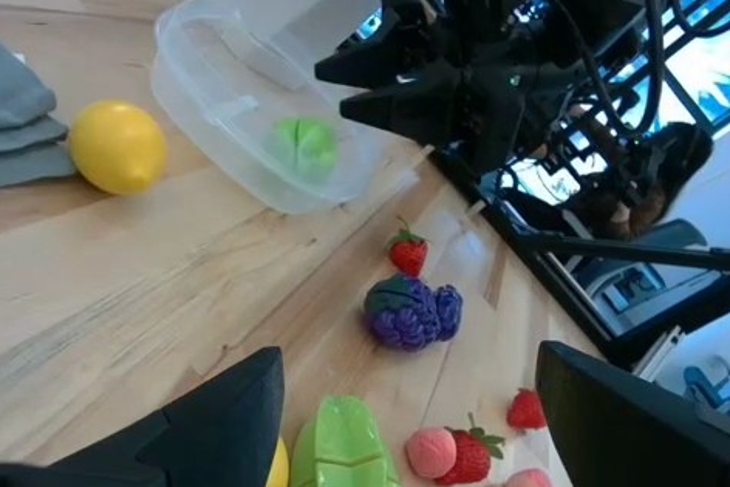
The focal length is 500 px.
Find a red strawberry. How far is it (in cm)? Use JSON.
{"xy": [478, 444], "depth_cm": 31.1}
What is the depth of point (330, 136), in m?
0.370
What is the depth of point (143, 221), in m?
0.262
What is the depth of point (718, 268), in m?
0.706
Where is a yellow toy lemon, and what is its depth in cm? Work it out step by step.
Position in the image: (115, 133)
Opposite edges: (94, 182), (142, 110)
Size in the image = √((142 - 94)² + (182 - 110)²) = 87 px
Physical size ≈ 4.2 cm
Depth = focal length × physical size / size in the image = 500 × 4.2 / 87 = 24.1 cm
